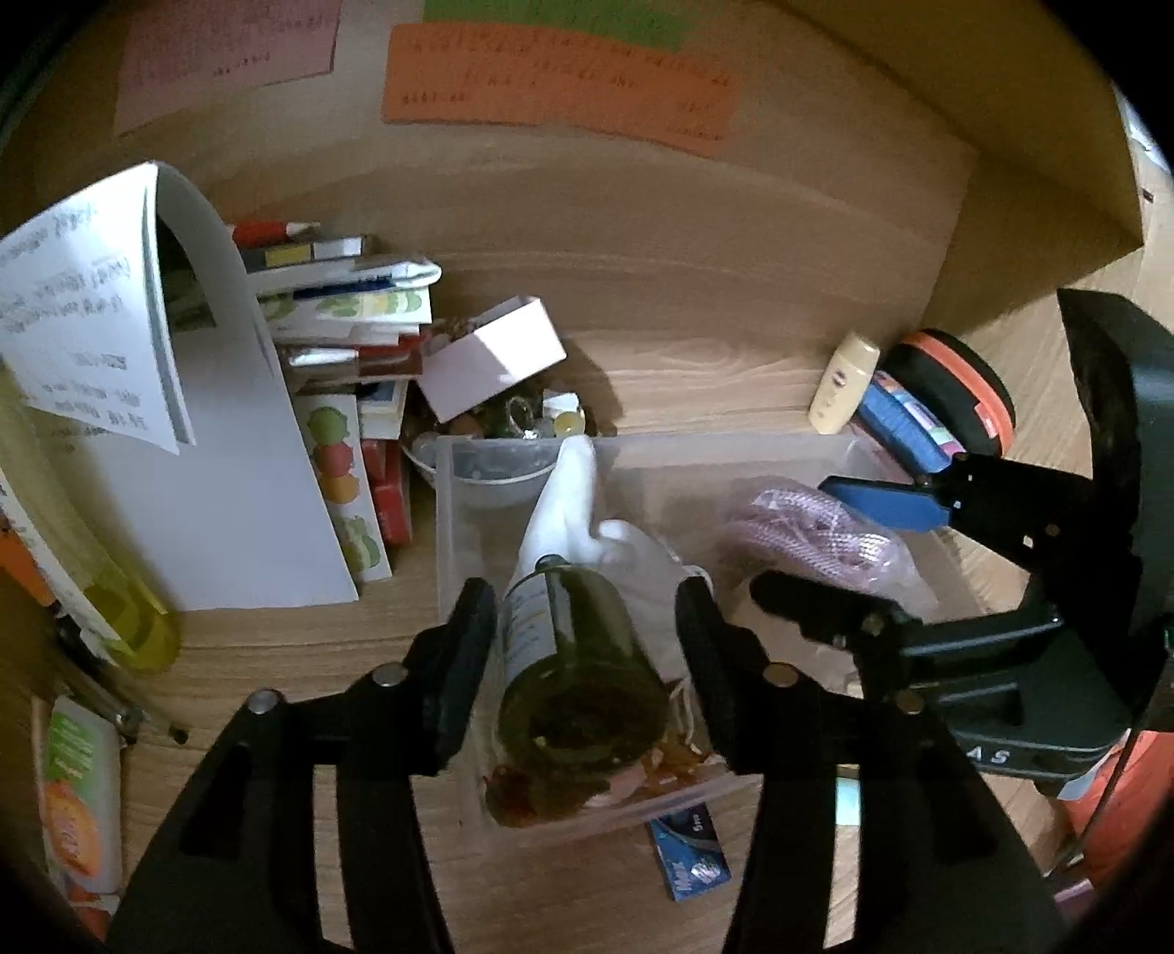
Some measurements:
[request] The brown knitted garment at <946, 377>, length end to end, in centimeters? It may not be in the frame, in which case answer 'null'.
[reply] null
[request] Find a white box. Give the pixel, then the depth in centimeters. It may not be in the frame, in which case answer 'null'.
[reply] <492, 360>, 21.0 centimeters
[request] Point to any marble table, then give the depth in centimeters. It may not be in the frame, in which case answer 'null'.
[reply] null
